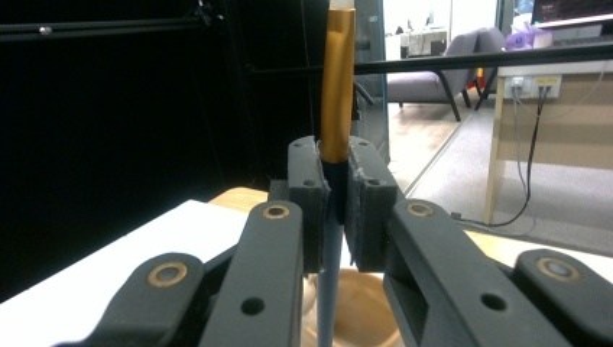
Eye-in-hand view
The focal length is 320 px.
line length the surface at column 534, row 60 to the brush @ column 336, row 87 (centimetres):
100
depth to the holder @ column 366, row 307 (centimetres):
23
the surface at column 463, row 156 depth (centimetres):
227
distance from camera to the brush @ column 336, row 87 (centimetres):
9
